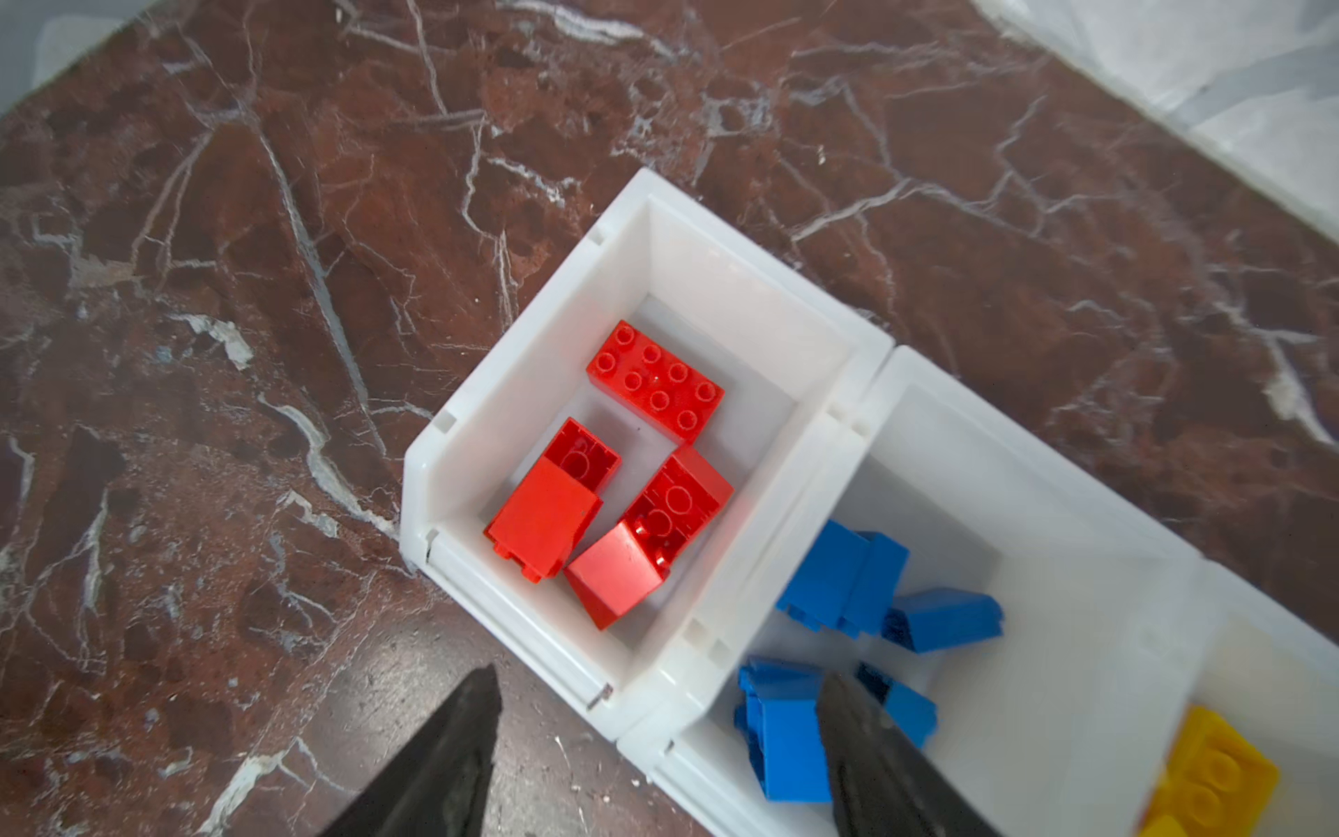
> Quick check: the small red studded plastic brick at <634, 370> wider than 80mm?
Nope.
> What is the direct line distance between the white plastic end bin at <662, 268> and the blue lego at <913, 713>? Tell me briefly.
The distance is about 208mm.
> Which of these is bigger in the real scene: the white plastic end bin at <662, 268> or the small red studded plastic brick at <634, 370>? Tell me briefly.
The white plastic end bin is physically larger.
